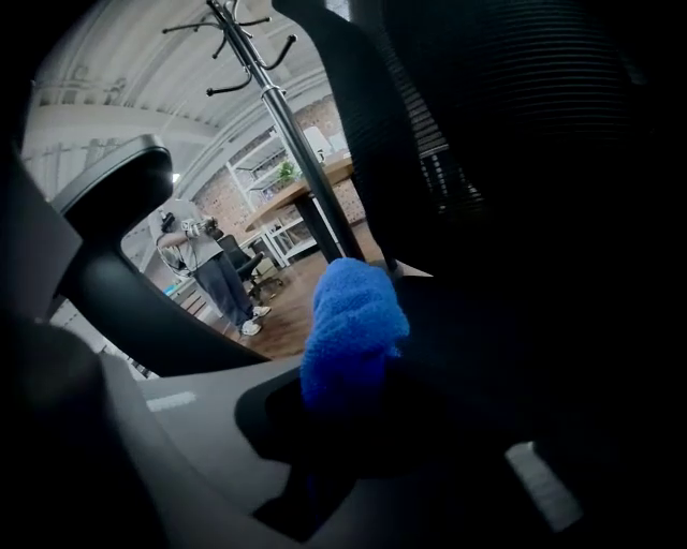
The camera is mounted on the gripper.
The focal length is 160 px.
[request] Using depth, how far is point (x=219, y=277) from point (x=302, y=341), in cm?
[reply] 84.2 cm
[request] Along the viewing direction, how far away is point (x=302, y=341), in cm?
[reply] 99.9 cm
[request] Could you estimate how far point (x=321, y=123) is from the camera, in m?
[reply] 2.032 m
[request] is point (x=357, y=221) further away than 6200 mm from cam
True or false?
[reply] false
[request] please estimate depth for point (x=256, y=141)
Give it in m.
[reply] 2.176 m
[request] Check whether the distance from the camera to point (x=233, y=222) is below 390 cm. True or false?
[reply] true
